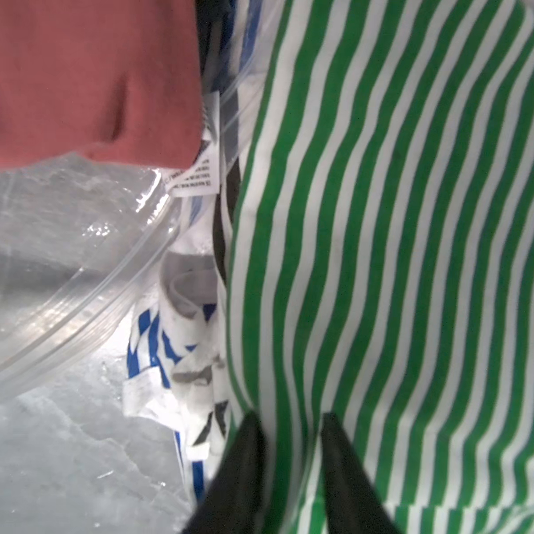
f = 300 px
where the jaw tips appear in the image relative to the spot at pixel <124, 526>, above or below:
above
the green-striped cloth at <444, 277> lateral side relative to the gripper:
right
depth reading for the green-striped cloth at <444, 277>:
13.1 cm
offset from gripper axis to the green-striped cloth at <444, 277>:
right by 7.1 cm and up by 2.4 cm
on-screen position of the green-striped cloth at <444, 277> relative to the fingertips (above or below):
above
